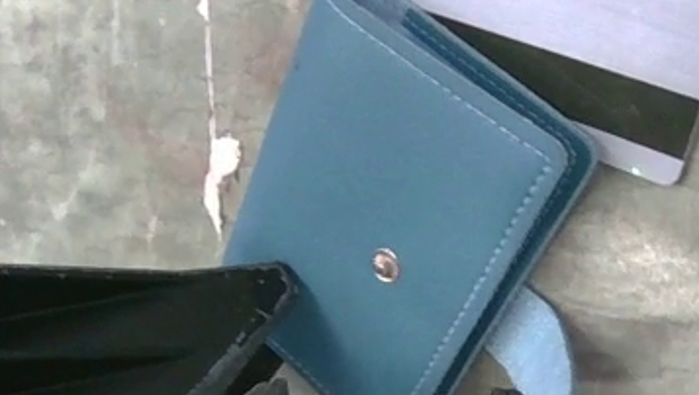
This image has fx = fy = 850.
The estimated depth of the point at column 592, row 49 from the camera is 18.1 cm.
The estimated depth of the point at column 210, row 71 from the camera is 25.6 cm.
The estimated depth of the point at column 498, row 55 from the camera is 19.6 cm.
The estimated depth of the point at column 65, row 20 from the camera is 29.3 cm.
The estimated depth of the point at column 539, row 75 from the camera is 19.0 cm.
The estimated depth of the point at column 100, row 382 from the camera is 19.9 cm.
